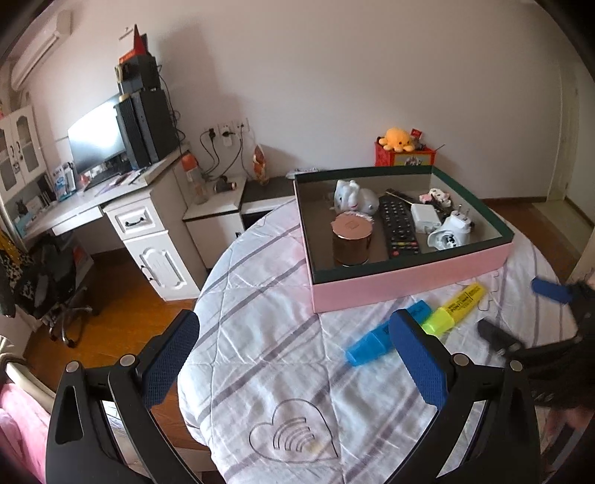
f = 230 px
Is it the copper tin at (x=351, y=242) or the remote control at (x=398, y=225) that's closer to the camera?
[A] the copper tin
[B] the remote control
[A] the copper tin
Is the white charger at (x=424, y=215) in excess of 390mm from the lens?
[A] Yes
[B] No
[B] No
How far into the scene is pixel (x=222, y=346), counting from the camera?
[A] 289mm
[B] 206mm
[B] 206mm
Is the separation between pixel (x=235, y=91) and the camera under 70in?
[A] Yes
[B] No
[A] Yes
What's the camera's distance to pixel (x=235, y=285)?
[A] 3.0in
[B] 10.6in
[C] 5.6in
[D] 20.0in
[B] 10.6in
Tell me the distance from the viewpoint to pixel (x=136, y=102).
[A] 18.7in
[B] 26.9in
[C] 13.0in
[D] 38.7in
[B] 26.9in
